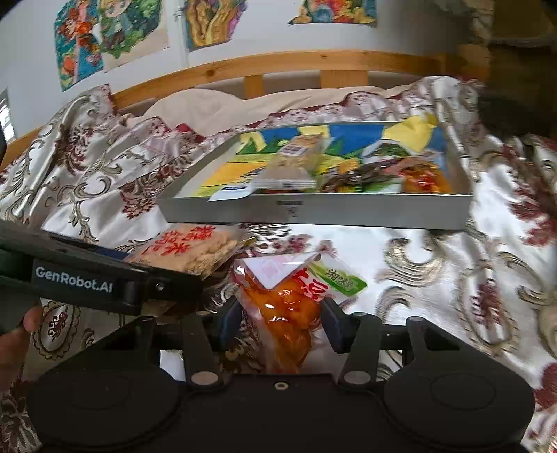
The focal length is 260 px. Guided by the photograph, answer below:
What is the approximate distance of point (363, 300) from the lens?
18.1 centimetres

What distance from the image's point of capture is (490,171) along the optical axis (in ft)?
0.830

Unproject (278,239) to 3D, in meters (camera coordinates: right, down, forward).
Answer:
(-0.003, -0.001, 0.230)

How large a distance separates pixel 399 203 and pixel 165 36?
30.52 inches

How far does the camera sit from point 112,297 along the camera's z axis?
3.49 inches

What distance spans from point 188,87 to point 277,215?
1.807 feet

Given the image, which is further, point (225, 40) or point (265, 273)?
point (225, 40)

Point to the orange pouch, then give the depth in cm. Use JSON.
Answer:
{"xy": [289, 307], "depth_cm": 12.8}

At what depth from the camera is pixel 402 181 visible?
0.226 m

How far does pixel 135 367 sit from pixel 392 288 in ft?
0.582

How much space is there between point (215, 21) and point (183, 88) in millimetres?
219

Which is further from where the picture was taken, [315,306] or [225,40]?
[225,40]

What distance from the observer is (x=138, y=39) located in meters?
0.517

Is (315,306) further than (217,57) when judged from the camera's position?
No

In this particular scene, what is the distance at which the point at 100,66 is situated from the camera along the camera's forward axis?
553mm

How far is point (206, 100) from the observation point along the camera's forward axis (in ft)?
1.827

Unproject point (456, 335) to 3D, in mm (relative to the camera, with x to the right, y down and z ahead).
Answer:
(119, 65, 139)

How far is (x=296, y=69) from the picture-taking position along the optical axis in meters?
0.538
